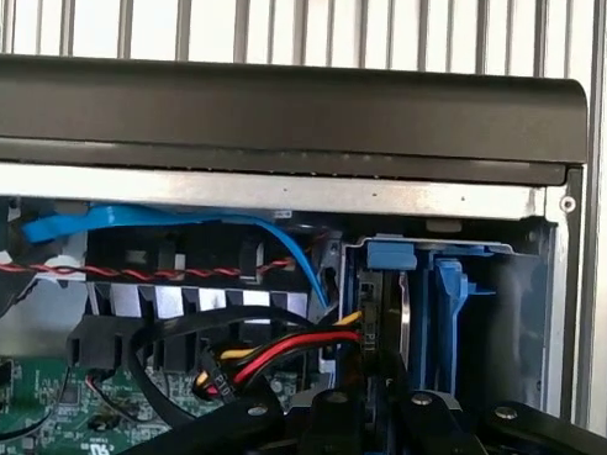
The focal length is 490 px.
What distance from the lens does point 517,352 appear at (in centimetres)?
19.0

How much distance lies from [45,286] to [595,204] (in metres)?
0.37

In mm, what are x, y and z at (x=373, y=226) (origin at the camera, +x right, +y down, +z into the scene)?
(25, 0, 175)

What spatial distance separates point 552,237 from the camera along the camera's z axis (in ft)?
0.50

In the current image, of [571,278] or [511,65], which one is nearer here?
[571,278]

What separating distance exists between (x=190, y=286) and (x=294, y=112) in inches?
4.24

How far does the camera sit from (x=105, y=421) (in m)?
0.31

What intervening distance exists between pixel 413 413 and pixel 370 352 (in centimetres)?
6.8

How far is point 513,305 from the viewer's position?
0.19 metres

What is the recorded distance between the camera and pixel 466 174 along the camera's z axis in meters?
0.15

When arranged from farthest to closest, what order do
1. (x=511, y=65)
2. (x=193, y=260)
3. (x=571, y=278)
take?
(x=511, y=65) > (x=193, y=260) > (x=571, y=278)

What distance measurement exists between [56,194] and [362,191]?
0.323 feet

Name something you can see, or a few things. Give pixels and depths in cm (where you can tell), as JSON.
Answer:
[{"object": "disk", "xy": [383, 312], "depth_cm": 17.1}, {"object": "blue flat data cable", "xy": [161, 222]}]

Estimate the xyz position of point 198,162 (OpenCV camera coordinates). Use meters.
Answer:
(-0.033, -0.021, 0.157)

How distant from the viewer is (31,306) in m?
0.33

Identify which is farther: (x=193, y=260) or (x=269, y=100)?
(x=193, y=260)

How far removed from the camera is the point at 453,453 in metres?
0.08

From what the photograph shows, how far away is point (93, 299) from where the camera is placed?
0.23 metres
